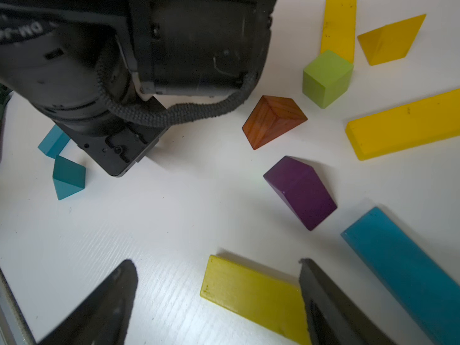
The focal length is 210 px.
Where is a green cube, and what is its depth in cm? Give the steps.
Pixel: (327, 73)
Edges: (311, 62), (343, 93)
Apparent span = sqrt((343 - 311)**2 + (93 - 62)**2) = 45 px
Real span ~ 4.2 cm
Depth = focal length * real span / apparent span = 210 * 4.2 / 45 = 19.6 cm
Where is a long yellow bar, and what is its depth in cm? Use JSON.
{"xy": [338, 25], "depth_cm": 22.3}
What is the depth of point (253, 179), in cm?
20.1
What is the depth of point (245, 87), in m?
0.09
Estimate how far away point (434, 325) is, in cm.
11.8
